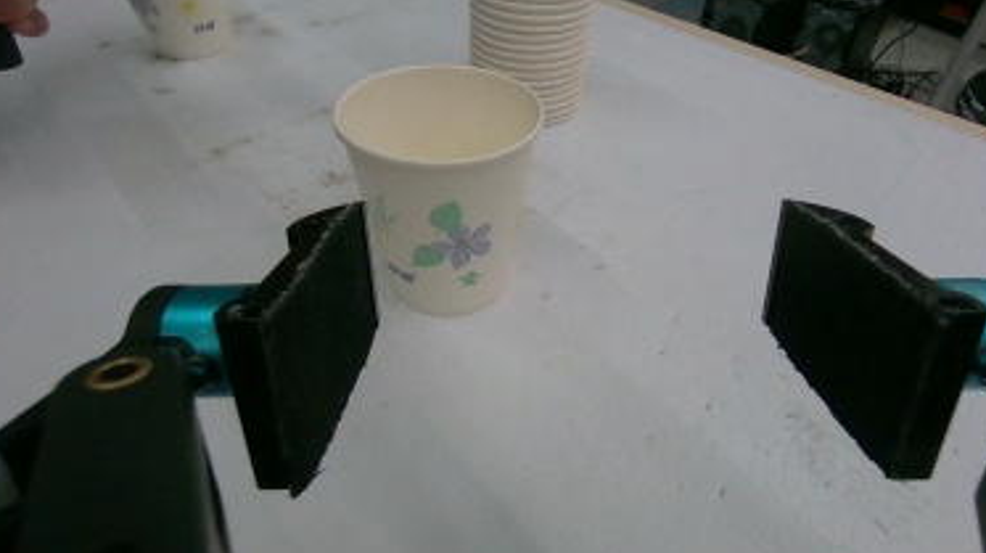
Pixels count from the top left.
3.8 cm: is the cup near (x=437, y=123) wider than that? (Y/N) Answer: Y
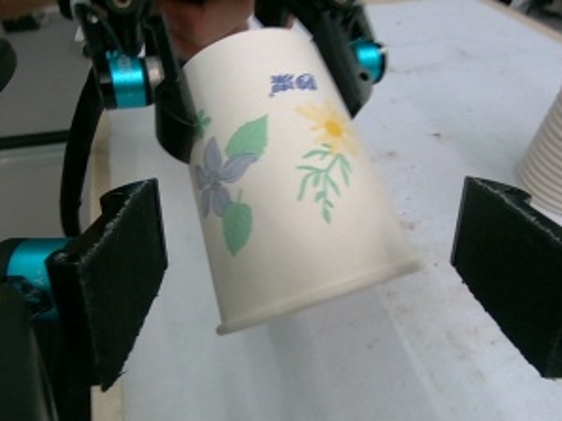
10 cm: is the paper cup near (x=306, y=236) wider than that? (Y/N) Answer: N
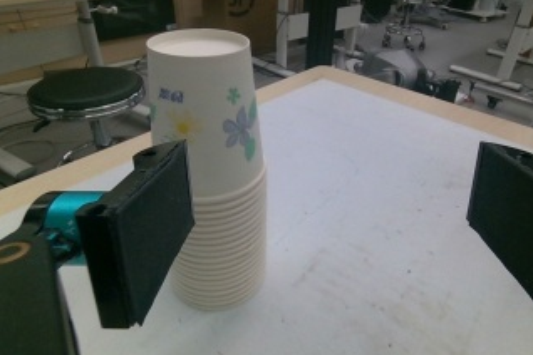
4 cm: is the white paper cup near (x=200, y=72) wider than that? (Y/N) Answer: Y
